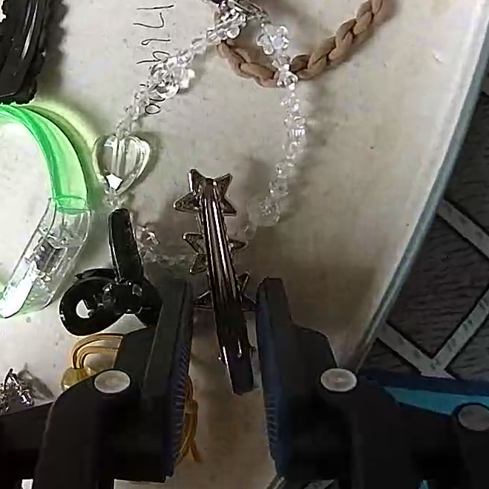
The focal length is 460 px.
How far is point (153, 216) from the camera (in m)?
0.141
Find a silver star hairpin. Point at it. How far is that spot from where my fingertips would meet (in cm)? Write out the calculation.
Where the fingertips would meet: pixel (224, 306), depth ≈ 12.9 cm
Silver star hairpin: pixel (215, 239), depth ≈ 12.7 cm
Ahead = object depth − fingertip depth = 12.7 − 12.9 = -0.2 cm
Right of the fingertips ≈ -0.3 cm
Down from the fingertips ≈ -2.0 cm
Distance = √(ahead² + right² + down²) = √((-0.2)² + (-0.3)² + (-2.0)²) = 2.0 cm
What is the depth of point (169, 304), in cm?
10.8
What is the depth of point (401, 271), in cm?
9.3
